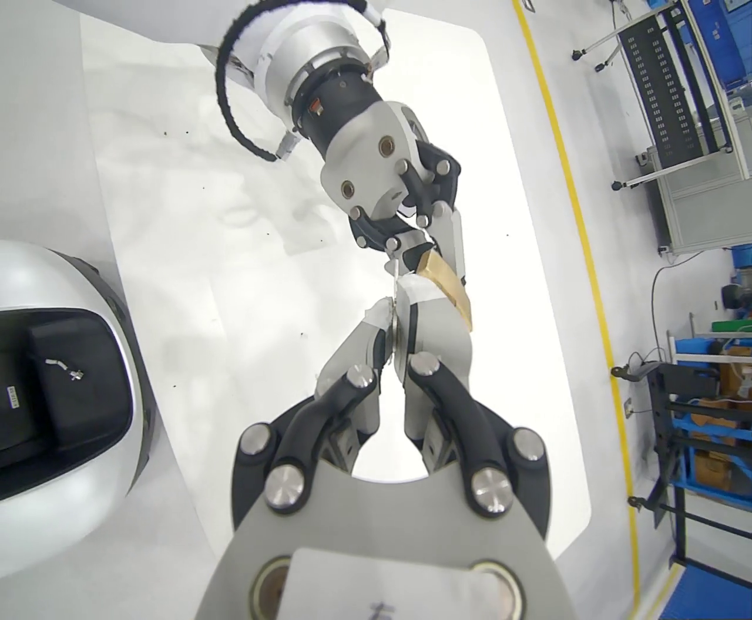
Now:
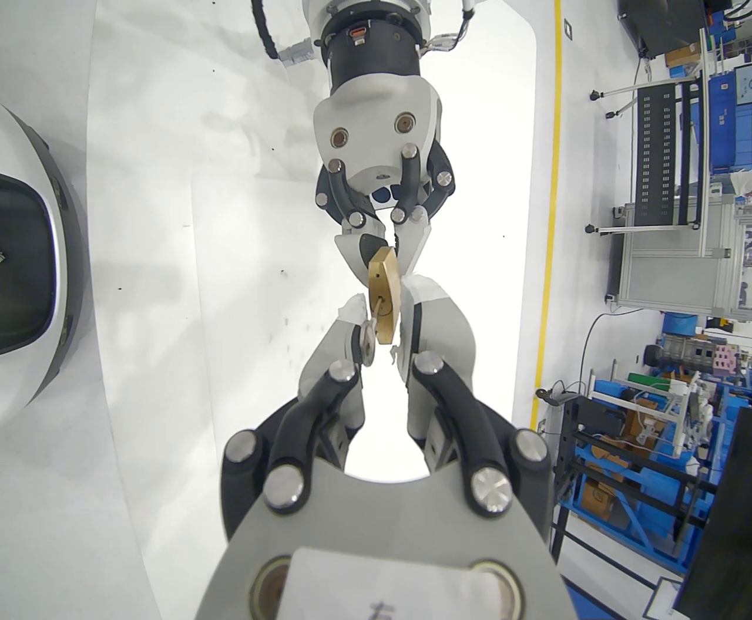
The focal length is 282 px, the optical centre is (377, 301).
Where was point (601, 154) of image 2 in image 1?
[604, 107]
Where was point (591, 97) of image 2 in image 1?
[573, 58]
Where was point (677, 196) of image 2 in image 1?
[698, 124]
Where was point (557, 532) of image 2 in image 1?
[677, 516]
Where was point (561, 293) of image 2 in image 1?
[607, 260]
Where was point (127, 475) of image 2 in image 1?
[213, 543]
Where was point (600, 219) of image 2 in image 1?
[625, 172]
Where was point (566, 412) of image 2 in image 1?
[651, 385]
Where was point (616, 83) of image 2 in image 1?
[595, 34]
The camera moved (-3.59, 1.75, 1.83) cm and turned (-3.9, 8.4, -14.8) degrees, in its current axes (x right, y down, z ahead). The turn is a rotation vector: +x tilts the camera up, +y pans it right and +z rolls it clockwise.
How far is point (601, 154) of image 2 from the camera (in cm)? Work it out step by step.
Match in image 1: (604, 107)
Lens distortion: too large to triangulate
Depth ≈ 246.3 cm
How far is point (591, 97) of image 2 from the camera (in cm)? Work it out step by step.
Match in image 1: (573, 58)
Lens distortion: too large to triangulate
Depth ≈ 228.0 cm
